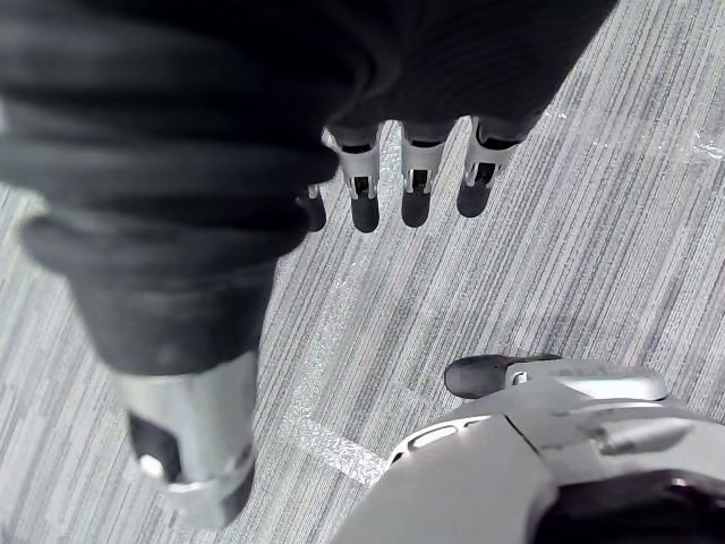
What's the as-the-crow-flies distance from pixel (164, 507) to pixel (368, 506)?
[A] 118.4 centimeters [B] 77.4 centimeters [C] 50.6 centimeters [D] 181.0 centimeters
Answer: [B] 77.4 centimeters
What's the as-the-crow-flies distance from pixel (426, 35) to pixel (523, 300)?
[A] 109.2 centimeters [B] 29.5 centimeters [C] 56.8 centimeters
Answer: [C] 56.8 centimeters
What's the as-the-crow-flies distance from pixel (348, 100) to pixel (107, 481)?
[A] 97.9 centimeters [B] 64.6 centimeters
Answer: [A] 97.9 centimeters
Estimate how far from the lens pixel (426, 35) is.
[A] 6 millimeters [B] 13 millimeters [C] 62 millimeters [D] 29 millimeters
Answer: [C] 62 millimeters
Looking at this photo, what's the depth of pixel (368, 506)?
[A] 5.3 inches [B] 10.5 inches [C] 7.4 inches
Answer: [A] 5.3 inches
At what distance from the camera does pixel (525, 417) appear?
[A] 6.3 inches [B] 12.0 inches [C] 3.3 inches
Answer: [A] 6.3 inches
